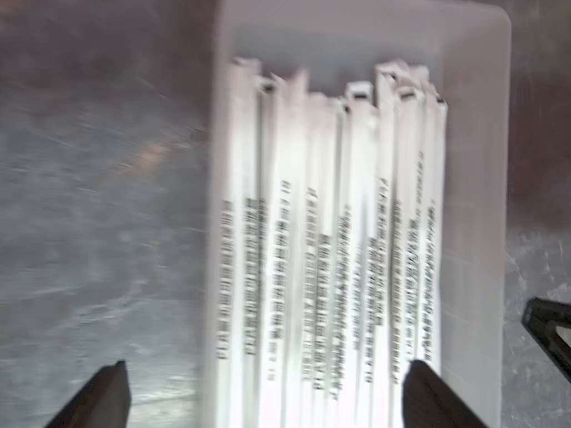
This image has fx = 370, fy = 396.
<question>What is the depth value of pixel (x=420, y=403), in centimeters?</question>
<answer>Approximately 9.2 centimeters.</answer>
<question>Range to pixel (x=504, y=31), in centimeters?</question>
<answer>Approximately 22.7 centimeters.</answer>
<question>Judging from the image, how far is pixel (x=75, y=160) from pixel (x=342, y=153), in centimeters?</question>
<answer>Approximately 16.8 centimeters.</answer>
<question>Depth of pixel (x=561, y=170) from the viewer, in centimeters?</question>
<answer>Approximately 31.9 centimeters.</answer>
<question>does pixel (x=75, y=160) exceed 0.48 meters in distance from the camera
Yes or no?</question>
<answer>No.</answer>
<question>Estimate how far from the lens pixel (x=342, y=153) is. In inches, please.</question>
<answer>Approximately 10.0 inches.</answer>
